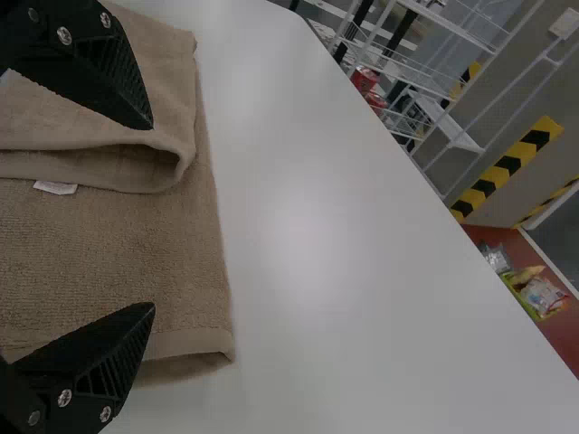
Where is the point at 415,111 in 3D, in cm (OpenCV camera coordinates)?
(77.4, -65.6, 225.1)

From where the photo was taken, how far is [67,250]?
0.782 feet

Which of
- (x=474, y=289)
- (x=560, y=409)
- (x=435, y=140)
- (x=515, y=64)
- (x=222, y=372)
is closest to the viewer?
(x=222, y=372)

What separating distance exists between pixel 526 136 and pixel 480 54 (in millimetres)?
685

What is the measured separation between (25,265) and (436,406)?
1.047ft

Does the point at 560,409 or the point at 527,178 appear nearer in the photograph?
the point at 560,409

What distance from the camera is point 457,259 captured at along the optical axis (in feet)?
1.49

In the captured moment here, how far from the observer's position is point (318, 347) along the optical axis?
11.06 inches

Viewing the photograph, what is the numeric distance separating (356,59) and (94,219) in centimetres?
150.0

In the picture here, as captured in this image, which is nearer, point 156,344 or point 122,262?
point 156,344

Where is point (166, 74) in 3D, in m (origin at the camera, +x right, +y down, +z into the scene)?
(-0.155, -0.173, 0.435)

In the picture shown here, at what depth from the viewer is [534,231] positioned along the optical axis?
2931 mm

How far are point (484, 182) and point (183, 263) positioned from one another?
2297 mm

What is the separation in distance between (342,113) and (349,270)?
36.1 centimetres

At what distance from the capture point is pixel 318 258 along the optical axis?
1.151 ft

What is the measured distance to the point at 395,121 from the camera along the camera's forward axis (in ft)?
7.27

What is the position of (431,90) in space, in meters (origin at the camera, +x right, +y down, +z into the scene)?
(0.704, -0.633, 1.803)

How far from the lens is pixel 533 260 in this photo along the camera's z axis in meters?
2.54

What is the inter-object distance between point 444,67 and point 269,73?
224.5 centimetres

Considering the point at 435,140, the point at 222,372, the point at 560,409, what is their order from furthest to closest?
the point at 435,140 → the point at 560,409 → the point at 222,372

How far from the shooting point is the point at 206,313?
0.788 ft

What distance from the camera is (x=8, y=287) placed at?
20.9 centimetres

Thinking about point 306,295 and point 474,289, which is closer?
point 306,295
